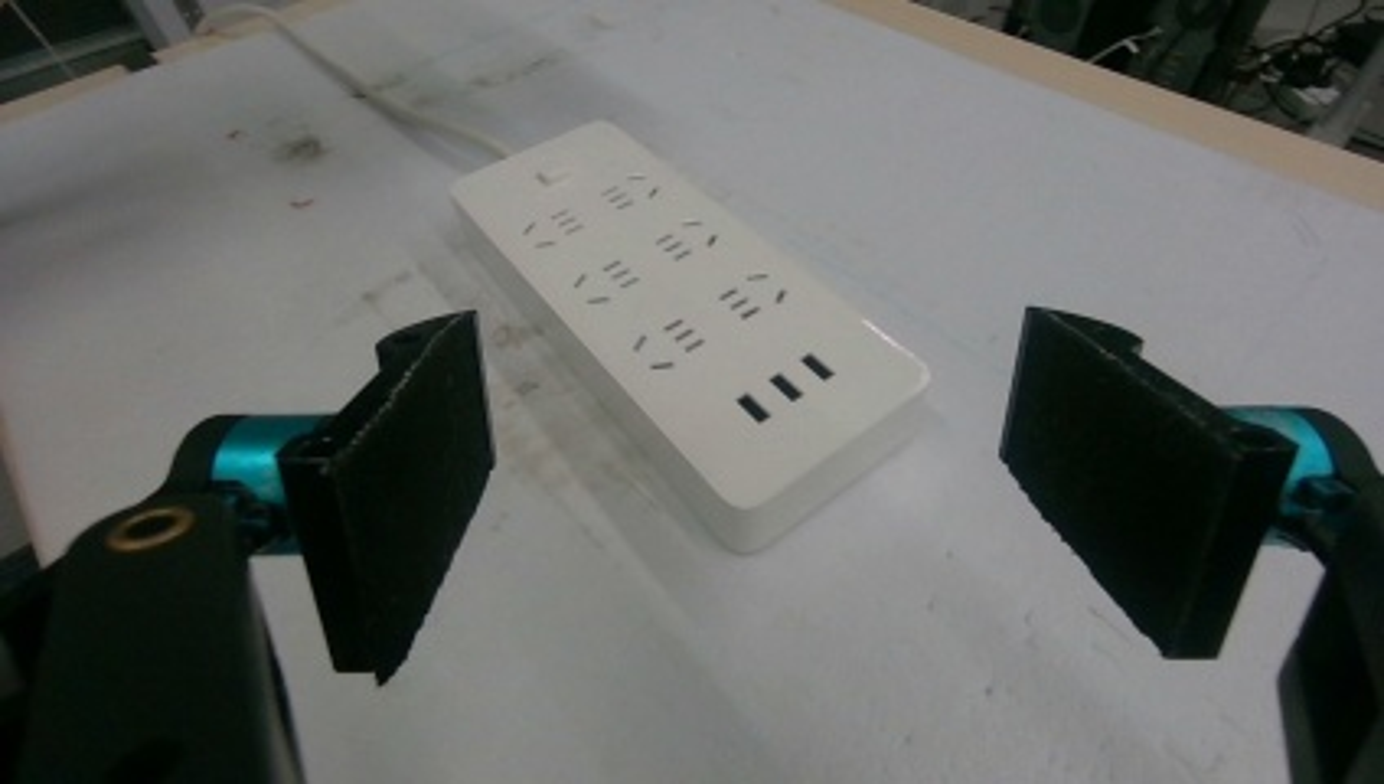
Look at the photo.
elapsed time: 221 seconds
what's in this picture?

a robot gripper's two black fingers are spread apart in front of a white power strip with sockets and usb ports, lying on a scuffed white table.

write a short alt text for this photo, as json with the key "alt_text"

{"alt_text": "a white power strip on a pale, scuffed tabletop between two black gripper fingers"}

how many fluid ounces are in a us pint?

16 us fluid ounces

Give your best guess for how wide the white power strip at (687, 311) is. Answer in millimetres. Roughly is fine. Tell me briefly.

Close to 89 mm.

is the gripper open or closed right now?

it's open

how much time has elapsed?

221 seconds have elapsed.

